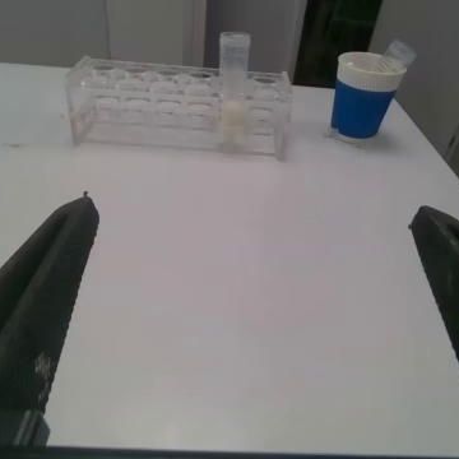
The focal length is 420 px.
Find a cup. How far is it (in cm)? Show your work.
Pixel: (366, 87)
Opposite edges: (338, 137), (376, 54)
Size in the image = √((376 − 338)² + (137 − 54)²) = 91 px
Real size ≈ 10.6 cm
Distance = focal length × real size ÷ size in the image = 420 × 10.6 ÷ 91 = 48.9 cm
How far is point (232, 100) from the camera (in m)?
0.440
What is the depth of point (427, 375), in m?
0.261
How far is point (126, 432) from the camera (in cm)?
22.0
